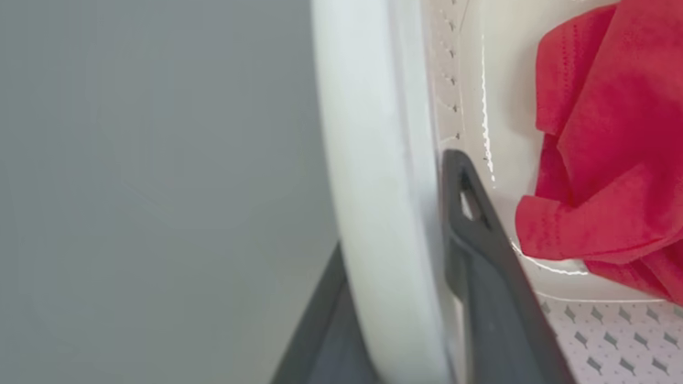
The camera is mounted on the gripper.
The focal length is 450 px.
Between pixel [606, 26] and pixel [225, 61], the nearer to the camera turns out to be pixel [606, 26].
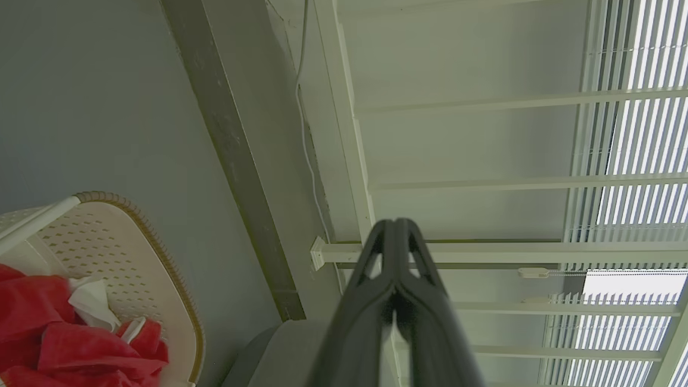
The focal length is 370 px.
Between pixel [489, 213] and pixel [107, 386], the nearer to the camera turns out to be pixel [107, 386].
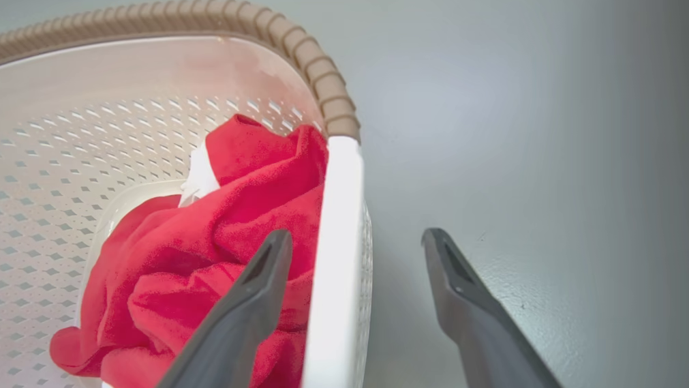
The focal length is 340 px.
Between pixel [264, 318] and pixel [404, 90], the nearer to the camera turns out to be pixel [264, 318].
